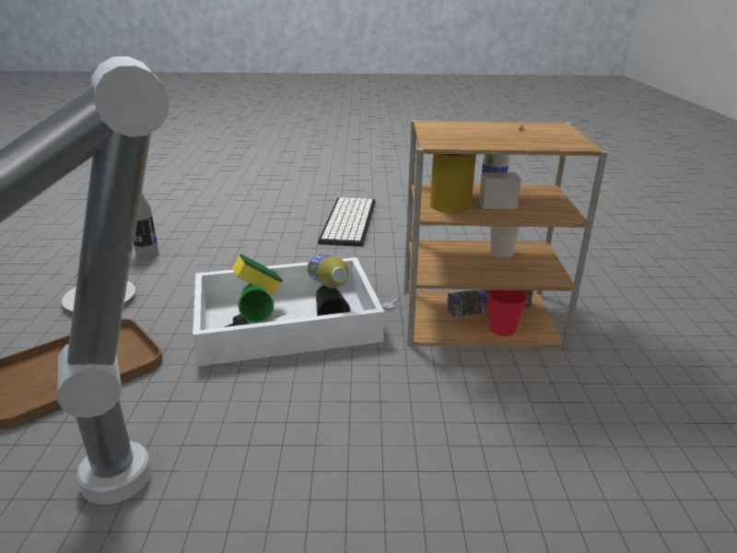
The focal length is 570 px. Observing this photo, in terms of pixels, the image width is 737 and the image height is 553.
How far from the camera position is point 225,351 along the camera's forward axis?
113.2 cm

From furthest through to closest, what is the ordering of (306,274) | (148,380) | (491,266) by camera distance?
(306,274), (491,266), (148,380)

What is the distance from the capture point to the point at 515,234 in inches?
48.15

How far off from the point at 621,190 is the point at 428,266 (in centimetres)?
121.8

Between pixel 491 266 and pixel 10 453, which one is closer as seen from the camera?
pixel 10 453

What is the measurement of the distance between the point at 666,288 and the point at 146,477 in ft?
4.110

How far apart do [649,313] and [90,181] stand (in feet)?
3.902

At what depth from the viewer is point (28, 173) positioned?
2.013 ft

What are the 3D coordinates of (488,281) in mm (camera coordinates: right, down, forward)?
(242, 10, 1150)

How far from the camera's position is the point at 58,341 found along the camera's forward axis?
1173 mm

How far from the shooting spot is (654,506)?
84.2 cm

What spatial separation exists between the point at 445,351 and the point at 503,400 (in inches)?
6.94

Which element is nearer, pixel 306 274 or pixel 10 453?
pixel 10 453

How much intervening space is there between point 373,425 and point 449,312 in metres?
0.400

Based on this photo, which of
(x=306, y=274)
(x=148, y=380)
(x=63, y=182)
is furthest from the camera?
(x=63, y=182)

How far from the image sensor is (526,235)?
1.715 meters

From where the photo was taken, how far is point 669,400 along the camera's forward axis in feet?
3.454

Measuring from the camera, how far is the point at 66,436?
959 mm

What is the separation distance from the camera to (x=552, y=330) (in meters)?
1.242

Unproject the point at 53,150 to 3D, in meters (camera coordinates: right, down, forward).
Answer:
(-0.340, -0.136, 0.618)

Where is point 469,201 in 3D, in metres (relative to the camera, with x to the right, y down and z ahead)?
(0.196, -0.146, 1.113)

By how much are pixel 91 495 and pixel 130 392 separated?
260 mm

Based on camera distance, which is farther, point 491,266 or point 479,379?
point 491,266
